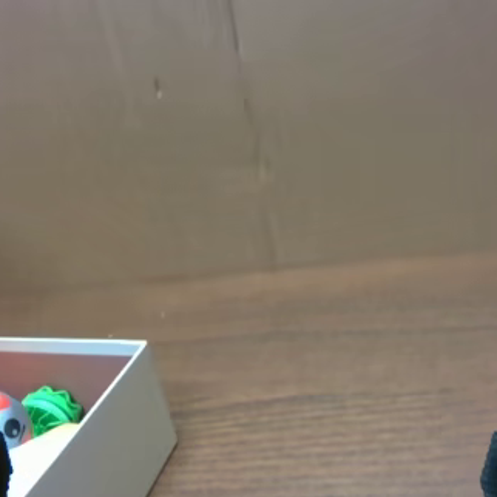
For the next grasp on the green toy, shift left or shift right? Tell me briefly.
My answer: left.

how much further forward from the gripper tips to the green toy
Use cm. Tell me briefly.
22.7 cm forward.

